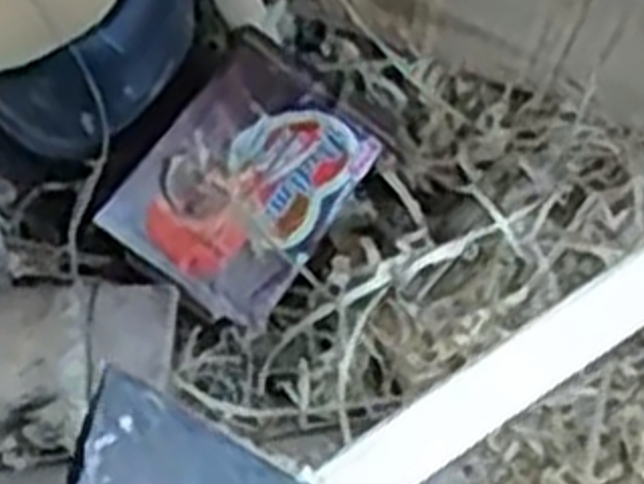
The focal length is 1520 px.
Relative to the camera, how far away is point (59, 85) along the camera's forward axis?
1.755 ft

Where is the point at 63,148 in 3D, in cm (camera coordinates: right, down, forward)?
(-9.3, -3.4, 54.6)

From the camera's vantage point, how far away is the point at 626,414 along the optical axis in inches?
20.06

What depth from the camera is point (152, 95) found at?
0.541 m

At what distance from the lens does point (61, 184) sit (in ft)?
1.766

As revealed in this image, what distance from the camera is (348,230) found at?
0.526 m

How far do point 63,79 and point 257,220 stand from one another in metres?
0.085

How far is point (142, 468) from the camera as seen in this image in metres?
0.252

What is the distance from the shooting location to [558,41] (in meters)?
0.519

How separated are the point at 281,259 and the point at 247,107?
5.5 centimetres

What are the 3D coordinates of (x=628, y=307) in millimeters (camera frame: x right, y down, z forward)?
(60, 13, 303)

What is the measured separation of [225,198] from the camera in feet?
1.716

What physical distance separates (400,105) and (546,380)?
25.8 centimetres

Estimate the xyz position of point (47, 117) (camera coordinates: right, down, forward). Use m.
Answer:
(-0.098, -0.044, 0.541)

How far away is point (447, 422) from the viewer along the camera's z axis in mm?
294
